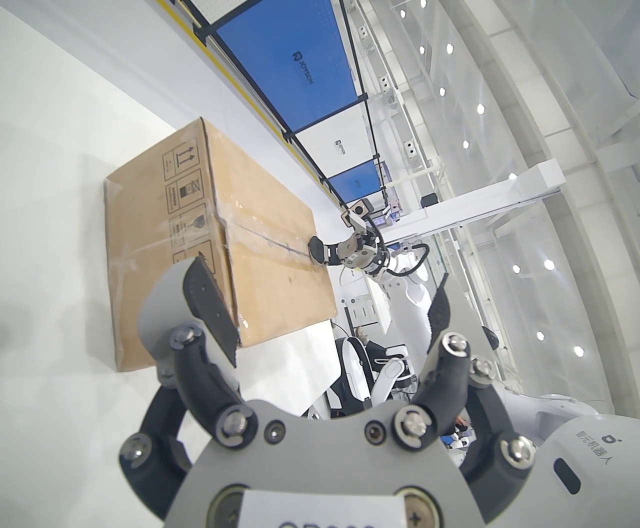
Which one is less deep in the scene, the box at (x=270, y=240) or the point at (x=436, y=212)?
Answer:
The box at (x=270, y=240)
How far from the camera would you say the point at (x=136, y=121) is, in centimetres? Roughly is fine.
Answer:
36 cm
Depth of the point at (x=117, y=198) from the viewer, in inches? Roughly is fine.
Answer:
11 in
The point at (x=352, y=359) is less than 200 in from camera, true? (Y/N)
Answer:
Y
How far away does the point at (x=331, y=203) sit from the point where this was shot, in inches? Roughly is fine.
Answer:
179 in
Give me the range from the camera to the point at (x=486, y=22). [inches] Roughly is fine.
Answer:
171 in
